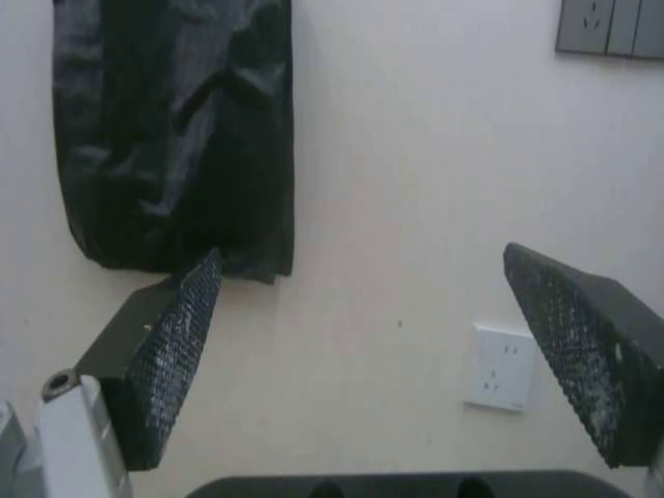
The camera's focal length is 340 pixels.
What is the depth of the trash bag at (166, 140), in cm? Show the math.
Physical span ≈ 30.1 cm
Edge pixels: (55, 140), (292, 140)
Apparent span = 292 − 55 = 237 px
Distance from the camera = focal length × physical span ÷ apparent span = 340 × 30.1 ÷ 237 = 43.2 cm
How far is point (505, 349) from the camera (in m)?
0.481
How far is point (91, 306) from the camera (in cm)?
50.3
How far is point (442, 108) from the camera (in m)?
0.429
